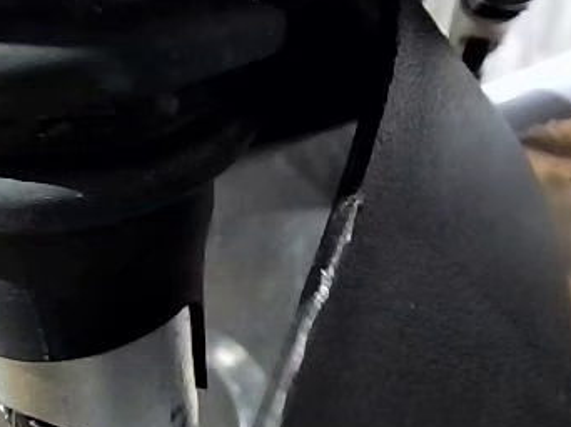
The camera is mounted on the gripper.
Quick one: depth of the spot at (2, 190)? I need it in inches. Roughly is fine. Close to 2 in.
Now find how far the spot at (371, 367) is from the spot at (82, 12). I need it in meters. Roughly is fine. ~0.06 m
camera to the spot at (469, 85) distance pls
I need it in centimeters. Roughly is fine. I'd estimate 11 cm.
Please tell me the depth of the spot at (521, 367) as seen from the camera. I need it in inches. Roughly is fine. Maybe 4 in.
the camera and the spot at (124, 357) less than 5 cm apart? No.
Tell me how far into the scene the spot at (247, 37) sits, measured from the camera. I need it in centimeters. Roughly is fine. 6 cm or so.
